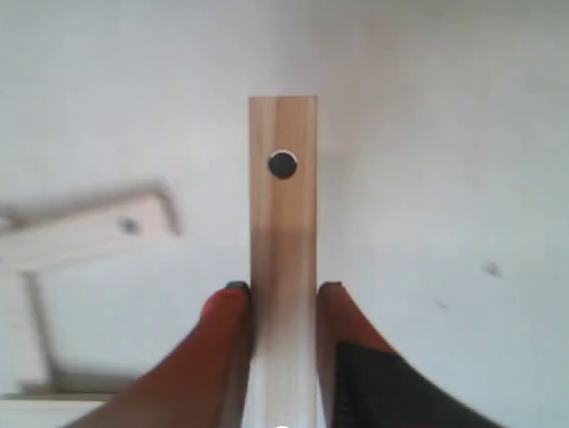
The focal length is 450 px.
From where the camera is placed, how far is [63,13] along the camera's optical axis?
189 millimetres

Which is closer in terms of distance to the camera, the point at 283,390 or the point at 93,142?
the point at 283,390

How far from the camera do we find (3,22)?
197 mm

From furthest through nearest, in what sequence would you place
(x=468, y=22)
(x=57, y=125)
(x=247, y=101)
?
(x=57, y=125), (x=247, y=101), (x=468, y=22)

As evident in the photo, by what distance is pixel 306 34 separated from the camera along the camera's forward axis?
0.168 metres

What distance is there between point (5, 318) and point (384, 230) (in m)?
0.181

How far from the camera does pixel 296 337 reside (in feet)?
0.290

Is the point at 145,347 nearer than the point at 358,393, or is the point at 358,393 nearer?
the point at 358,393

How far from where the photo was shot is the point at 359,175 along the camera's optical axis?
0.560 ft

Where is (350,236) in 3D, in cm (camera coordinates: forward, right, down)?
(17.5, 2.5, 0.9)

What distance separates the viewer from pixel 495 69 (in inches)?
6.09

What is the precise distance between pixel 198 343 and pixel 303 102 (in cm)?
5.5

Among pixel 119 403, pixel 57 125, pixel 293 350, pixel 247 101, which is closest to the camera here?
pixel 119 403

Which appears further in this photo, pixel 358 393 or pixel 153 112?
pixel 153 112

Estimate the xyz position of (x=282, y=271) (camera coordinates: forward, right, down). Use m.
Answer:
(0.105, 0.000, 0.013)

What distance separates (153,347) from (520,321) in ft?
0.486

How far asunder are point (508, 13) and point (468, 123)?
3.8cm

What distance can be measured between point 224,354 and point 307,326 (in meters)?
0.020

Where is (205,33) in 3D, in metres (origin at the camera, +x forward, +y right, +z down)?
(0.176, -0.032, -0.072)

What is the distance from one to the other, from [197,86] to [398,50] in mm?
79

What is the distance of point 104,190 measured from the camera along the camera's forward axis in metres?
0.195

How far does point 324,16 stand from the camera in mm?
166

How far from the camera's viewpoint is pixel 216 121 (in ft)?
0.593
